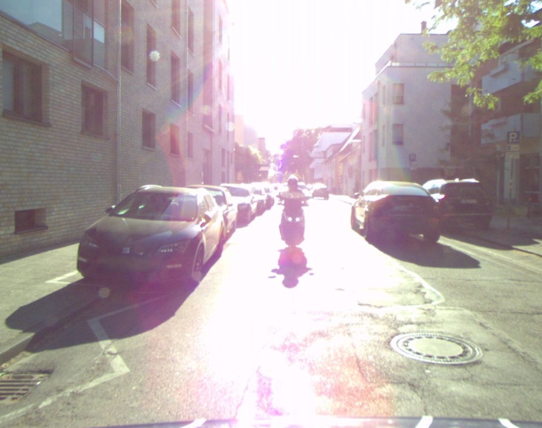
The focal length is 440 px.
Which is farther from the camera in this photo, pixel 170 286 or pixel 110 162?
pixel 110 162

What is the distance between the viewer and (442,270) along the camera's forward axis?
9.22m

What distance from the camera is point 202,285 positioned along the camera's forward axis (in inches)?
293

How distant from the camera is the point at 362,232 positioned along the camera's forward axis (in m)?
13.1

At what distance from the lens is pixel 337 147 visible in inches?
3116

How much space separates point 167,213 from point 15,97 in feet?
11.9

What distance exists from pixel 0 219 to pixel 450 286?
7.97m

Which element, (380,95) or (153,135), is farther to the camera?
(380,95)

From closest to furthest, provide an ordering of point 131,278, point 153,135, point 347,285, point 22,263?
point 131,278
point 347,285
point 22,263
point 153,135

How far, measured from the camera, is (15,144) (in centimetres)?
818

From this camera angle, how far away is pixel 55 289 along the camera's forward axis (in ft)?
22.0

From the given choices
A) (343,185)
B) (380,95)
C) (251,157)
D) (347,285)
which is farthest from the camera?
(343,185)

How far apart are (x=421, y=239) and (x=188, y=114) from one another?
13.1 metres

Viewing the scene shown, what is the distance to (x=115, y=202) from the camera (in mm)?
12287

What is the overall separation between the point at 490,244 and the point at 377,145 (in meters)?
24.1

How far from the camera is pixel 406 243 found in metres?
10.1

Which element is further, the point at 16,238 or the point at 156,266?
the point at 16,238

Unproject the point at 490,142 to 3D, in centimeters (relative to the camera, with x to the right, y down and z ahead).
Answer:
(1191, -392, 2360)

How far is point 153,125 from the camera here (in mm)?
15468

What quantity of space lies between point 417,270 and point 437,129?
2522 cm

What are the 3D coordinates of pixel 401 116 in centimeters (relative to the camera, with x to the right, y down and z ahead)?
(945, -707, 3144)

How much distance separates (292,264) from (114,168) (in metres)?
5.89

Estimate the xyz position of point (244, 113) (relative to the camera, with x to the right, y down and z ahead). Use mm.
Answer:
(-2915, -10990, 47676)
